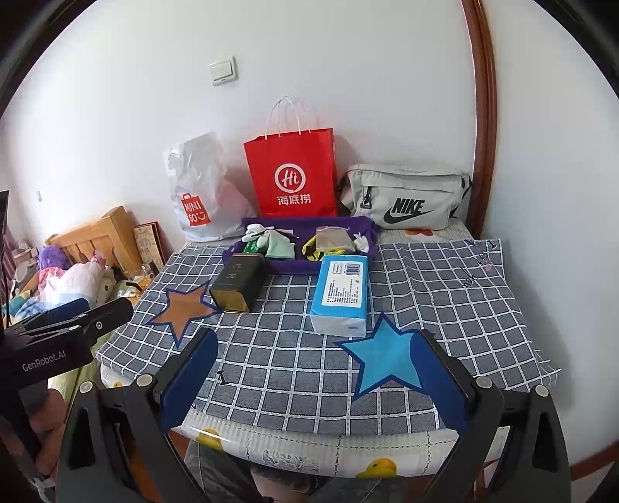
Question: What's the distance from my viewpoint to the grey pouch located at (406, 195), in centimetres?
Answer: 58.5

Question: How far is pixel (233, 306) from where the picture was taken, in centimetres?
Answer: 45.4

Question: How much distance lies between the grey pouch located at (406, 195) and pixel (315, 415), point to point, in centimetres?
Answer: 55.1

Question: Could you estimate how far the blue tissue pack located at (342, 294) is from the camera, in centimetres?
Answer: 39.3

Question: Depth estimate for pixel (393, 149), please. Report lengths in centimetres.
Answer: 64.3

Question: Which one is closer to the lens, pixel (175, 401) or pixel (346, 460), in this image?
Answer: pixel (175, 401)

Question: How far is the blue tissue pack located at (342, 294) to pixel (175, 401), in centimetres?
Answer: 34.2

